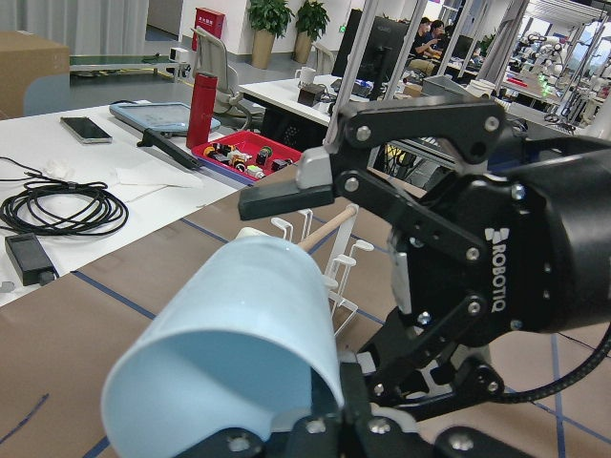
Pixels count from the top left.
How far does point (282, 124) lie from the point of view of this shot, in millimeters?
2162 mm from the camera.
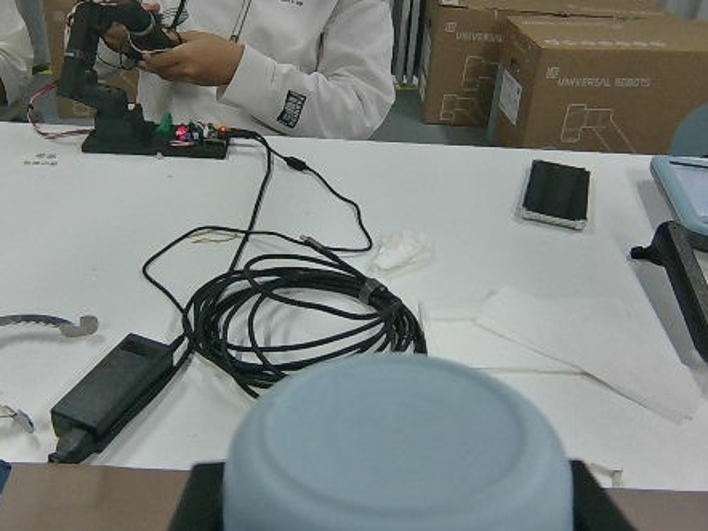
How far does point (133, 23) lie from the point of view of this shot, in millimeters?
1046 mm from the camera.
